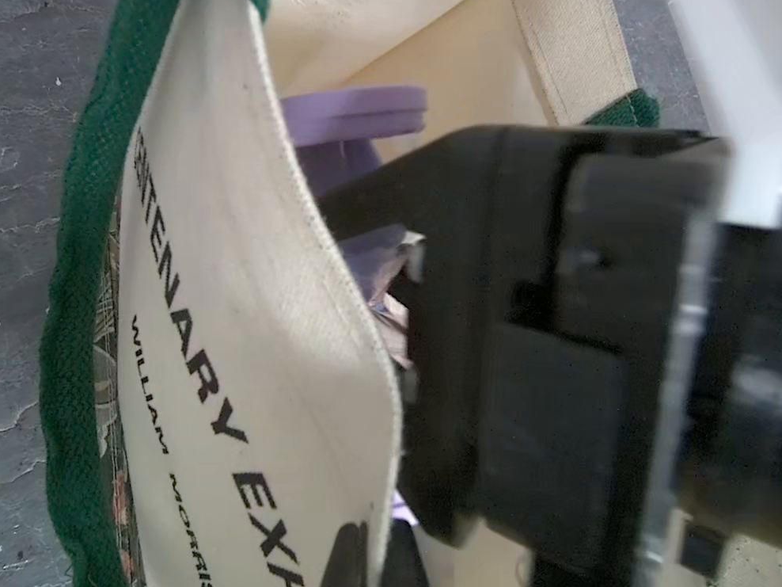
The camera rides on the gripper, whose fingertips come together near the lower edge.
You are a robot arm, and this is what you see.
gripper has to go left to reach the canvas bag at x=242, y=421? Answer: yes
